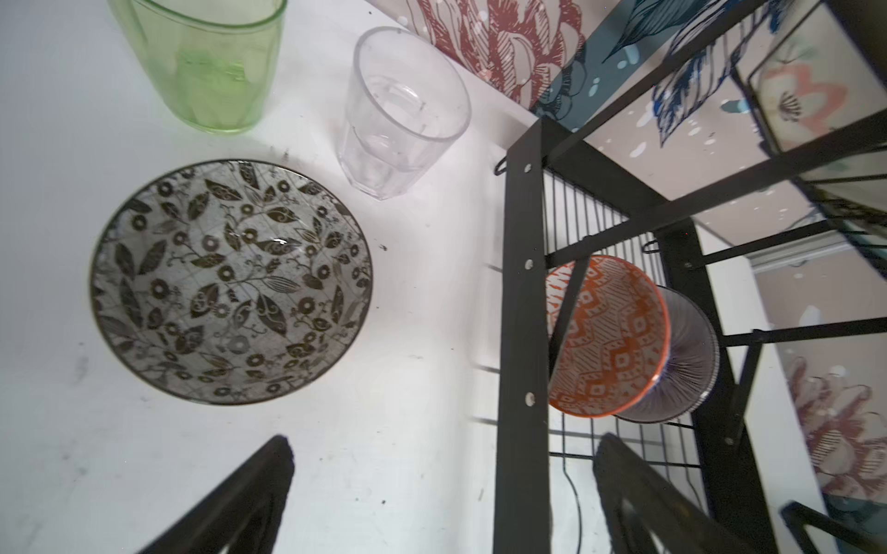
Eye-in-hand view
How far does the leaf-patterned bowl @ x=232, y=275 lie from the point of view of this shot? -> 188 mm
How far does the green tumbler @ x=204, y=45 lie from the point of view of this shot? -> 153 mm
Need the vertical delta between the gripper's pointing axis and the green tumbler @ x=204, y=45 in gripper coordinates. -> Up by 112 mm
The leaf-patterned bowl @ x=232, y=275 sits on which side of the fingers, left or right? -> Left
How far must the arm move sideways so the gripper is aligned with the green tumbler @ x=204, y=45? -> Left by 114 mm
